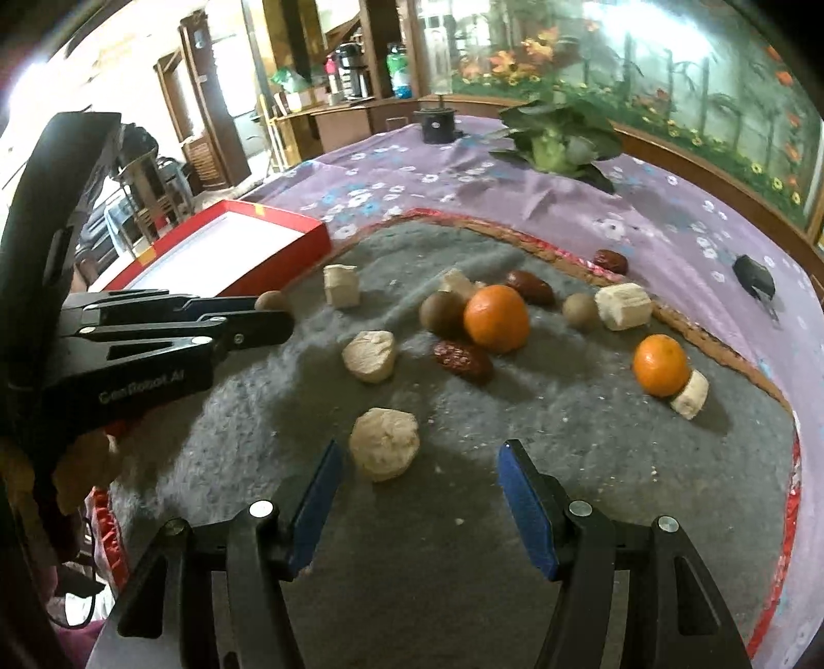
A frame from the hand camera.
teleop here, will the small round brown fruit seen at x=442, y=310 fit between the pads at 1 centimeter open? nope
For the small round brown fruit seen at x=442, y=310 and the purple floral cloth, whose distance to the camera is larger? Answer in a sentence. The purple floral cloth is farther.
